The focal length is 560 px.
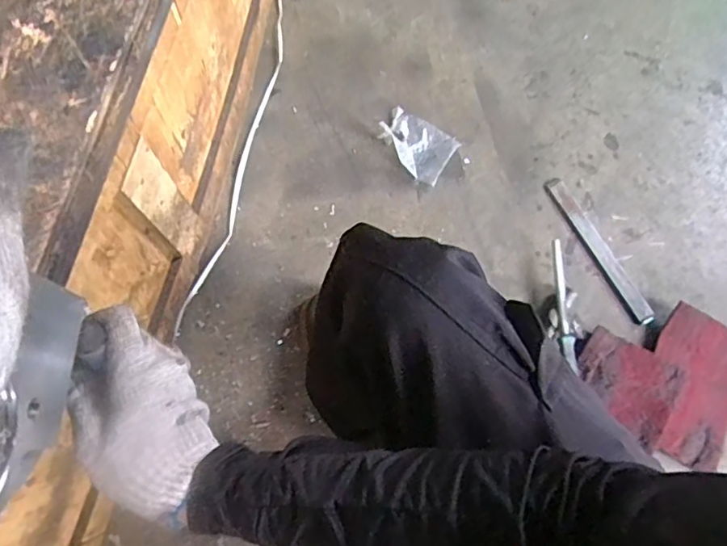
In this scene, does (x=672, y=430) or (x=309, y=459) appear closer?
(x=309, y=459)

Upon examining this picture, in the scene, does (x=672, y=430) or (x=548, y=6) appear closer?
(x=672, y=430)

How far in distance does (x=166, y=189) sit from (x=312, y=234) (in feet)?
0.828

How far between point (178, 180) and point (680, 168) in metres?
0.761

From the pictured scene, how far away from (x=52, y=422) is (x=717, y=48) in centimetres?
110.8

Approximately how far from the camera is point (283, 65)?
37.27 inches

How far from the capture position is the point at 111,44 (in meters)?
0.388

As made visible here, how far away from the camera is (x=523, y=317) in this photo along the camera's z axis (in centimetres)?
39.0

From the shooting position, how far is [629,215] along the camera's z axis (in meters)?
0.878

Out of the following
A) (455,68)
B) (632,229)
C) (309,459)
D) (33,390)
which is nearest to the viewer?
(33,390)

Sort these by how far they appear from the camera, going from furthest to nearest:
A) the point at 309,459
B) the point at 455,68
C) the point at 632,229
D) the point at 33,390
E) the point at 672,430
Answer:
the point at 455,68, the point at 632,229, the point at 672,430, the point at 309,459, the point at 33,390

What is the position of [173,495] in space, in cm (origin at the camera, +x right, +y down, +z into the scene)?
(-11.3, 13.2, 33.1)

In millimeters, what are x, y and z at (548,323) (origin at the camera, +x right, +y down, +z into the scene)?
(271, 74, 819)

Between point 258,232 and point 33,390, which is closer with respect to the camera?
point 33,390

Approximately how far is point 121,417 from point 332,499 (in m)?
0.134

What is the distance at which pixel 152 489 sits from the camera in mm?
331

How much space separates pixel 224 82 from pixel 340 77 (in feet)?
0.688

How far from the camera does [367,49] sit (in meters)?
0.967

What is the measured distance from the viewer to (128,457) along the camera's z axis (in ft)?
1.082

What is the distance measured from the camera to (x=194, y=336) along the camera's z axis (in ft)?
2.687

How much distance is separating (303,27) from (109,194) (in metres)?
0.552

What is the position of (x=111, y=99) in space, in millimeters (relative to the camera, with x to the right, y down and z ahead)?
(-174, -119, 386)

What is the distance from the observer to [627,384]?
78.0 cm
